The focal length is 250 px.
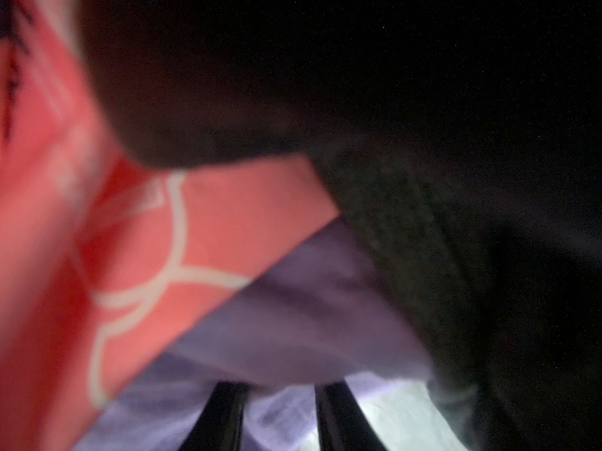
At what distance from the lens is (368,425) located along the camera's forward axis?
62 mm

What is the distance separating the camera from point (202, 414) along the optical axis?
6.4cm

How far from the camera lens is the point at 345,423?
2.49 inches

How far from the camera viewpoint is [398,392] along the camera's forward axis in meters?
0.12

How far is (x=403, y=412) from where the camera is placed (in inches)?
4.85

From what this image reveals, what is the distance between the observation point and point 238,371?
59mm

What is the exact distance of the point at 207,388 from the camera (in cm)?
7.5

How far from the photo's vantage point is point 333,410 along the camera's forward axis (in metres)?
0.07

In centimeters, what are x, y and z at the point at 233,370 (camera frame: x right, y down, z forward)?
(-1.6, 3.2, 5.9)
